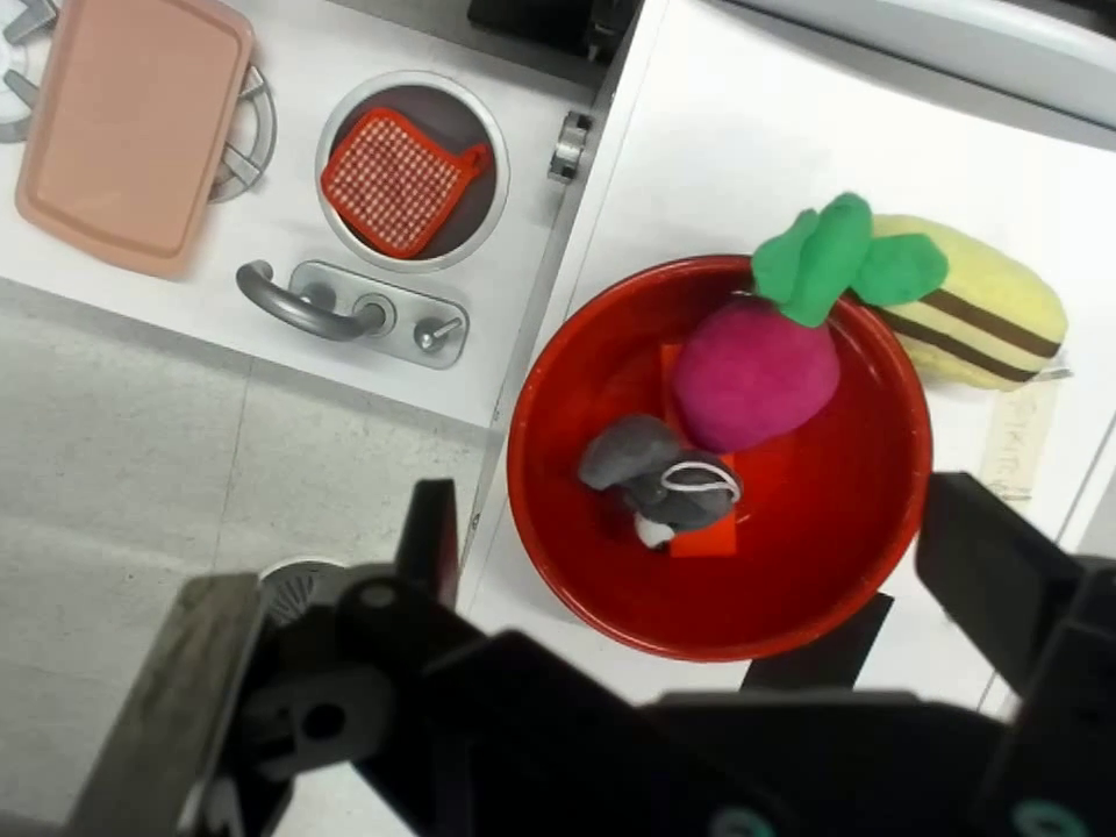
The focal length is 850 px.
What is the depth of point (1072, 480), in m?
0.375
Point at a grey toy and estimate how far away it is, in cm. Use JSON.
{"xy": [634, 450], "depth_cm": 33.7}
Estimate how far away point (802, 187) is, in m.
0.355
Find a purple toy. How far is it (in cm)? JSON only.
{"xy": [756, 373], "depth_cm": 30.4}
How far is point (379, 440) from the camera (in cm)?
128.2
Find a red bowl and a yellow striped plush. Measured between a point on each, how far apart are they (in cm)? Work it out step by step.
Red bowl: at (806, 570), depth ≈ 36.1 cm
Yellow striped plush: at (1006, 280), depth ≈ 31.6 cm
Offset across the image ≈ 13.0 cm
Depth offset = 36.1 - 31.6 = 4.5 cm
Total distance = √(offset across the image² + depth offset²) = √(13.0² + 4.5²) = 13.8 cm
